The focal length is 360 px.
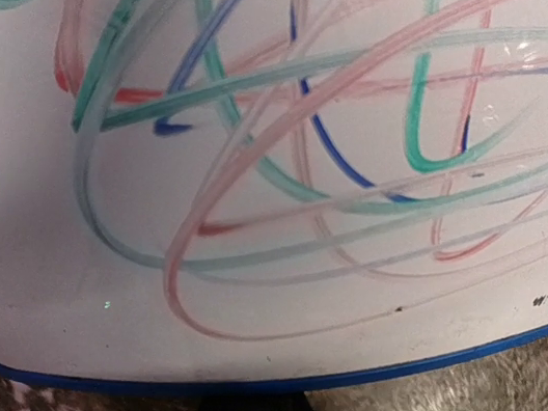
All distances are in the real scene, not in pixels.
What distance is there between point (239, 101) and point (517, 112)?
62mm

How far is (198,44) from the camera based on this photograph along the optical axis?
57 millimetres

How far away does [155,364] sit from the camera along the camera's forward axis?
0.261 feet

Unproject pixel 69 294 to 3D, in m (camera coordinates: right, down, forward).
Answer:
(-0.048, 0.021, 0.072)

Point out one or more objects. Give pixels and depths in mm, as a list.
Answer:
- board (254,144): 65 mm

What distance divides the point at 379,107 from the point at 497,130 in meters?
0.03

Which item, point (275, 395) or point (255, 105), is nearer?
point (255, 105)

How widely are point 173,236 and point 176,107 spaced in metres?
0.03

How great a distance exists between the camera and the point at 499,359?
0.11 metres

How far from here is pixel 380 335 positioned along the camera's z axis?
0.269ft

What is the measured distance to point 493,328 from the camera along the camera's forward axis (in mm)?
87

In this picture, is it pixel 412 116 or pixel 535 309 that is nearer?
pixel 412 116

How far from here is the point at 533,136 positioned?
6.9 centimetres

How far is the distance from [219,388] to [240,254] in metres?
0.04

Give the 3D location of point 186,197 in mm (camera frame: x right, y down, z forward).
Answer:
(-17, -2, 68)

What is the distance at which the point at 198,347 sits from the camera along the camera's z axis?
0.08 meters

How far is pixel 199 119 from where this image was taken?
0.06 metres

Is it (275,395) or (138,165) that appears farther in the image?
(275,395)
